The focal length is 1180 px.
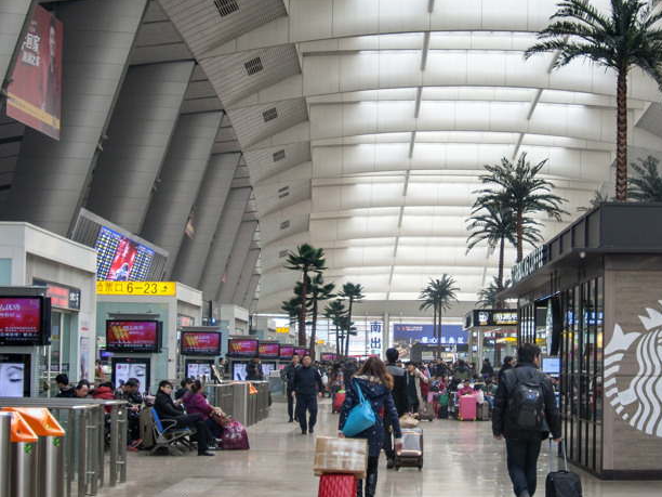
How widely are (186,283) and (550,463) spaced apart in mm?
38961

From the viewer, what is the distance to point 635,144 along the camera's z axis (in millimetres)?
53491

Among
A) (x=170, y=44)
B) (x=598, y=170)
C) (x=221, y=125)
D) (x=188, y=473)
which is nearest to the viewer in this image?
(x=188, y=473)

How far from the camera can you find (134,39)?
102ft

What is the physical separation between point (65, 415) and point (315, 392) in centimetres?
1242

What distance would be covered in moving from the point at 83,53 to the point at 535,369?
71.3ft

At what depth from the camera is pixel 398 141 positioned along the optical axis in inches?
2437

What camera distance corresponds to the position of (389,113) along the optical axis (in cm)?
5502

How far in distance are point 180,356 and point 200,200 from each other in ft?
47.4

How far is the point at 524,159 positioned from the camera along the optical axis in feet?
187

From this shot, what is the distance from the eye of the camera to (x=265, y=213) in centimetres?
6731

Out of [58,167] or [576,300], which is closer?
[576,300]

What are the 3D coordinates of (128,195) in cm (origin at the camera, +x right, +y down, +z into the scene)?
(-645, -172, 3851)

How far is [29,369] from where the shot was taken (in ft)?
66.5

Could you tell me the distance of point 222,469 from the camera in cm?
1755

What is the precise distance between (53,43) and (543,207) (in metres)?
33.7

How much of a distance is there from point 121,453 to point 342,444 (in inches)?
189

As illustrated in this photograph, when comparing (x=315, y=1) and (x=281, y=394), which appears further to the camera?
(x=281, y=394)

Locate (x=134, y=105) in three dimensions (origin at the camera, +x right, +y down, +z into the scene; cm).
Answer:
(-627, -460, 3841)

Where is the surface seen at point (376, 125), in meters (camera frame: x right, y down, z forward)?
(2.14, -5.74, 54.76)

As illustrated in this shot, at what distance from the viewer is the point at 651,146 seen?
53.2 metres

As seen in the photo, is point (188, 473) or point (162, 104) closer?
point (188, 473)

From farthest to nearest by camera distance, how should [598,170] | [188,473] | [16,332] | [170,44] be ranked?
[598,170]
[170,44]
[16,332]
[188,473]
